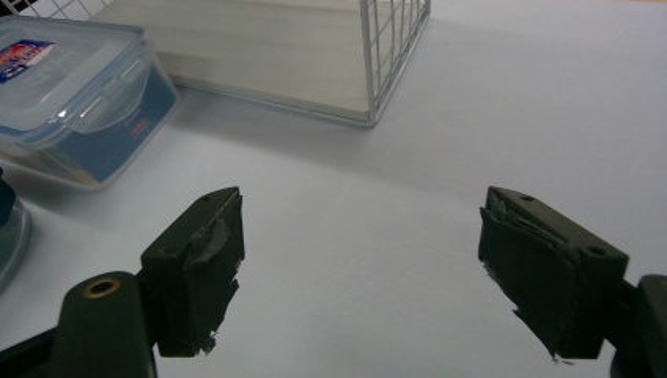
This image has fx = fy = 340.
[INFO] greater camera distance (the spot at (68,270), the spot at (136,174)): The spot at (136,174)
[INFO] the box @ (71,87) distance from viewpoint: 23 cm
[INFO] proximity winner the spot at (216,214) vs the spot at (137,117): The spot at (216,214)
